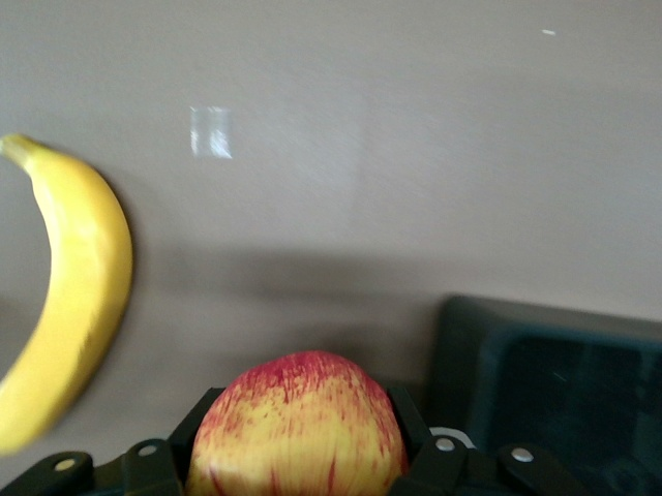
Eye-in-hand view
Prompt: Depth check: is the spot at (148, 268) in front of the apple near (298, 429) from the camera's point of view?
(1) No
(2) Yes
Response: (1) No

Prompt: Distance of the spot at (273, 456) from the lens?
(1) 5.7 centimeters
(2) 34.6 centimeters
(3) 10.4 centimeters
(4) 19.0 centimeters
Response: (3) 10.4 centimeters

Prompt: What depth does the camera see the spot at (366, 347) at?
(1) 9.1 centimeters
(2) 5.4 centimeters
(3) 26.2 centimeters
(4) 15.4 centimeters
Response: (3) 26.2 centimeters

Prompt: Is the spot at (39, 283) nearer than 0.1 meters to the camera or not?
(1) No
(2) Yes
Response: (1) No

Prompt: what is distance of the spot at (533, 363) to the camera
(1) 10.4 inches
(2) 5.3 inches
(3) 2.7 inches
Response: (1) 10.4 inches

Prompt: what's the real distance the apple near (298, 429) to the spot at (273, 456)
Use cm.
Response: 0.9 centimeters

